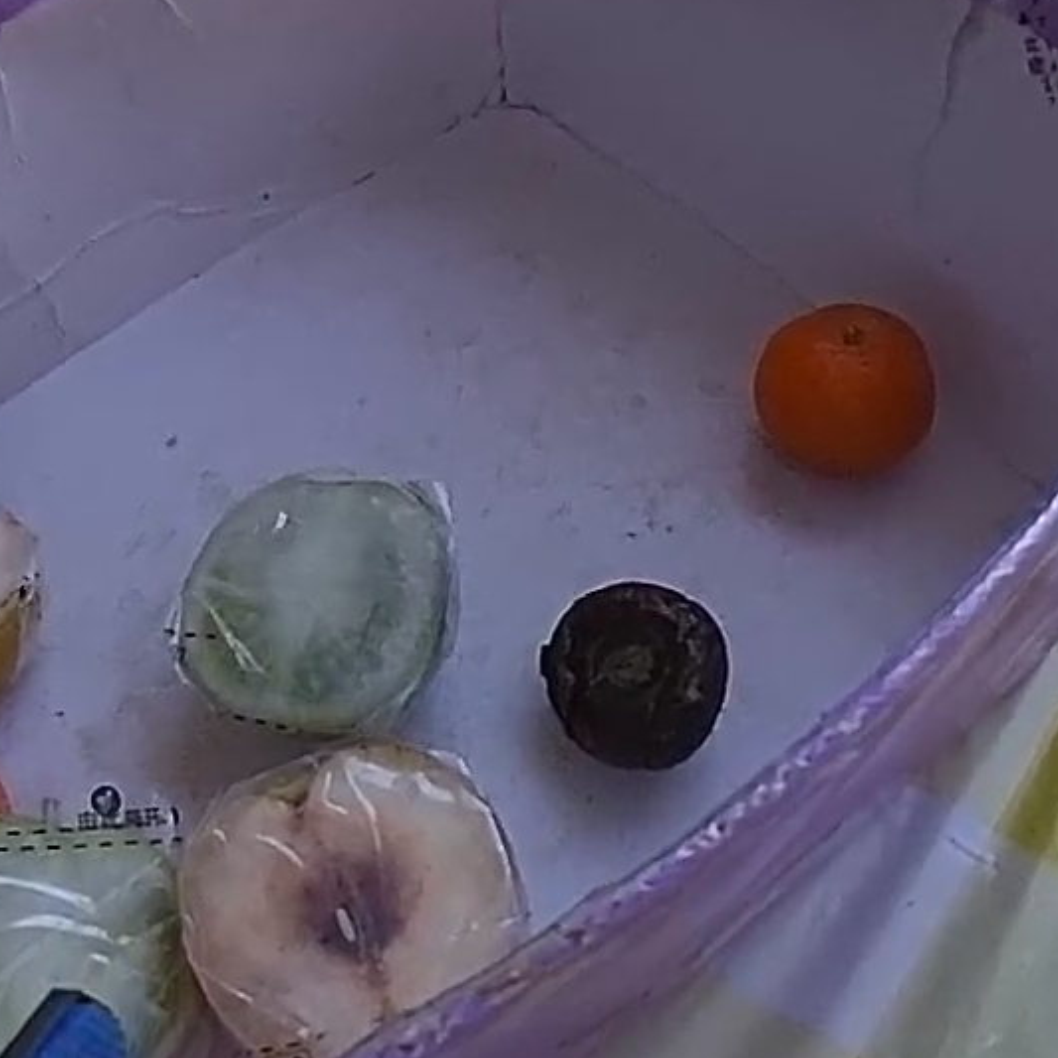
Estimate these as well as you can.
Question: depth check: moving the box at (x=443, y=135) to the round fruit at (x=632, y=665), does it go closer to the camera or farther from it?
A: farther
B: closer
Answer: B

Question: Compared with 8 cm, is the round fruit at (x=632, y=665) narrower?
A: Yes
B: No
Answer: A

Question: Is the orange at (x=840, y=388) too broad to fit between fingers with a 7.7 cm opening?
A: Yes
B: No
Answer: B

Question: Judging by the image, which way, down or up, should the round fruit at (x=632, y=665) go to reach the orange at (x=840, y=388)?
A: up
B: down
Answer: A

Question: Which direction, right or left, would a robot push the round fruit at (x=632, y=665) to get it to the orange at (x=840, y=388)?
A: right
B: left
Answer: A

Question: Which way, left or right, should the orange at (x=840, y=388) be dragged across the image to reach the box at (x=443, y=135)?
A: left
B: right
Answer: A

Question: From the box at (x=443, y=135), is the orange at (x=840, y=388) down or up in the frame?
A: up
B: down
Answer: B

